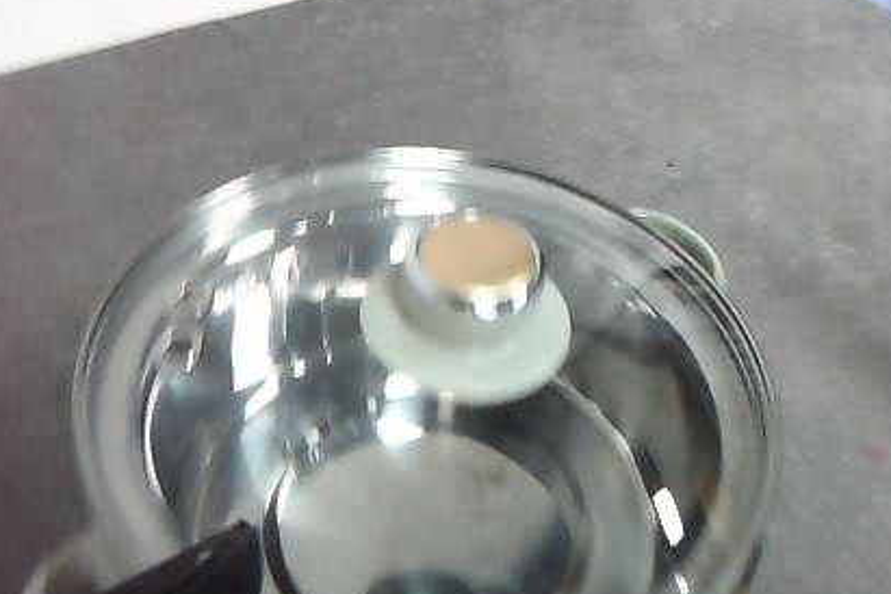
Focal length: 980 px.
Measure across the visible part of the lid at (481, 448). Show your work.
Real size ≈ 23.7 cm
Edges: (88, 336), (762, 528)
Apparent size = √((762 − 88)² + (528 − 336)²) = 701 px
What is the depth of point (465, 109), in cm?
69.1
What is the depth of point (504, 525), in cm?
44.2
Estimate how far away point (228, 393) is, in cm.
36.8
